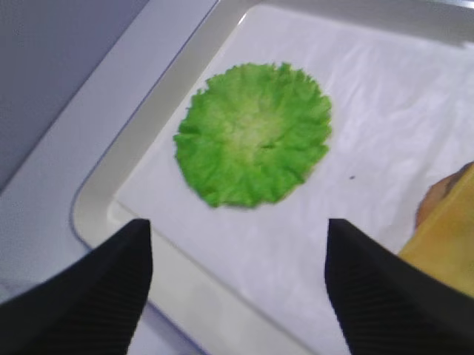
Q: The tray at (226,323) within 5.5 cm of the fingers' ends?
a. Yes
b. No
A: b. No
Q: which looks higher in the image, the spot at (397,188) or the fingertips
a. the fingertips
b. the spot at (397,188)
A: b. the spot at (397,188)
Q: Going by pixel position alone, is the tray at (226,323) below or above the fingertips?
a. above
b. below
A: b. below
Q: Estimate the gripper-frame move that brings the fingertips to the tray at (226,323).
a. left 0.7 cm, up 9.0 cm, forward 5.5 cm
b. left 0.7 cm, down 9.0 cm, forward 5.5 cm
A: b. left 0.7 cm, down 9.0 cm, forward 5.5 cm
